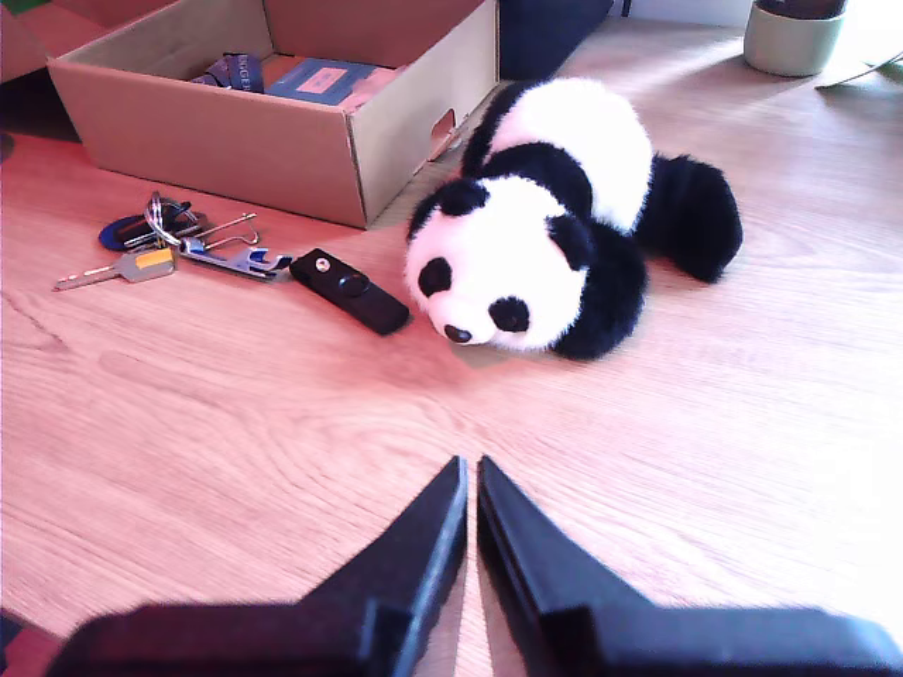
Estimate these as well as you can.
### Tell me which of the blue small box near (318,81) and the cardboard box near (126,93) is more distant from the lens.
the blue small box

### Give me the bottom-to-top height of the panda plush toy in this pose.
2.8 inches

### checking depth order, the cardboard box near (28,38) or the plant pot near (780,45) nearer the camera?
the cardboard box

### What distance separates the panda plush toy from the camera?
10.2 inches

